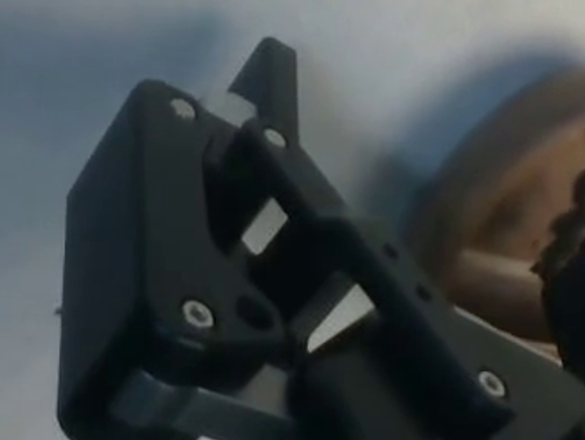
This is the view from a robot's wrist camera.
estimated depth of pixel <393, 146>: 27.3 centimetres.
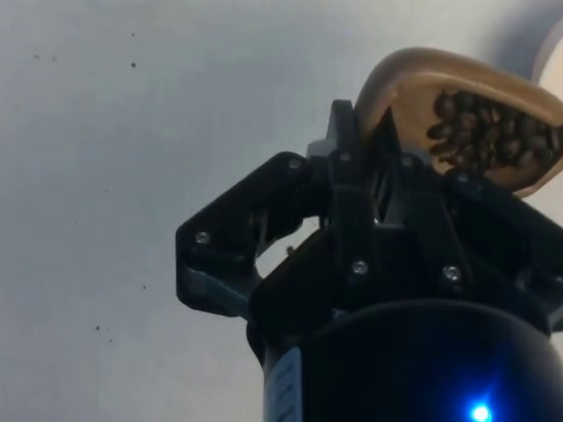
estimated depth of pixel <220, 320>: 52.7 centimetres.
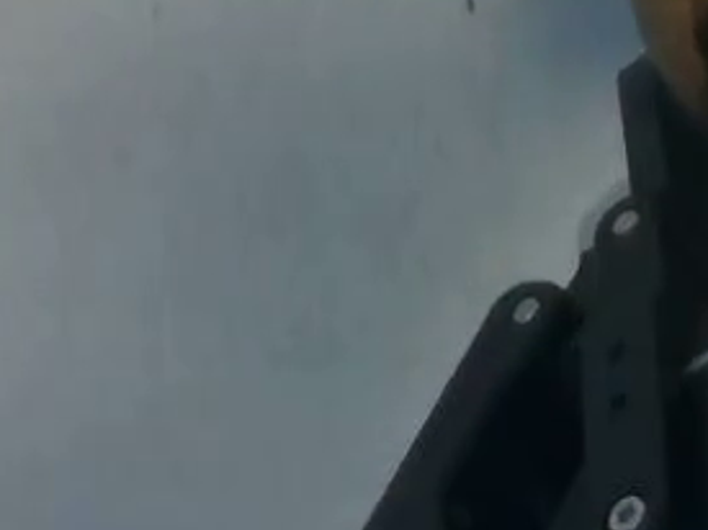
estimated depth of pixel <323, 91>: 30.8 centimetres.
